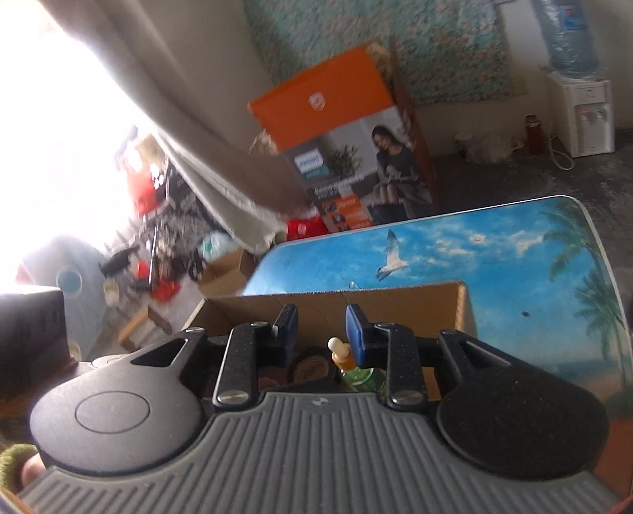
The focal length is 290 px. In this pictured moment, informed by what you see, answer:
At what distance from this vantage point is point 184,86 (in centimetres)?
111.6

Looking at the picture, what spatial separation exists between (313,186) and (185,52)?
907mm

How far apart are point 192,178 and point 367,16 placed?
3.933 ft

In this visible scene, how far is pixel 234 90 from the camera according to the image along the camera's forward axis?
1321 mm

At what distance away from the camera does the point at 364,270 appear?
0.45m

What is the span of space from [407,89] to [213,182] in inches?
42.42

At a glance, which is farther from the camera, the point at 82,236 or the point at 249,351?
the point at 82,236

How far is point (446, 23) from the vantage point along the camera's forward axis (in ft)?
3.30

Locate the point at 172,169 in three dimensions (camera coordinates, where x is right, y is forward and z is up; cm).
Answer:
(-90.4, 162.9, 43.8)

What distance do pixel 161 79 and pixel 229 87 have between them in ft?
1.16

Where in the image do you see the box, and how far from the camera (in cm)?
(395, 304), 23.7 cm

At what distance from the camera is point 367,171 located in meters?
1.01

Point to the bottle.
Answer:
(348, 365)

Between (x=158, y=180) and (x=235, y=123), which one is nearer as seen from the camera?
(x=235, y=123)

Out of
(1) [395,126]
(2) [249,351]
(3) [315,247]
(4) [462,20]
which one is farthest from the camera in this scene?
(4) [462,20]

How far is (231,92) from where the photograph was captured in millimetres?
1308

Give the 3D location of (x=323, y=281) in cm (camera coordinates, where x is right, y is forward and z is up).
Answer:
(0.6, 47.9, -6.6)

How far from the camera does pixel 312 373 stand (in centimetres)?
32.8

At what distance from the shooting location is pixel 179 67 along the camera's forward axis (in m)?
1.06
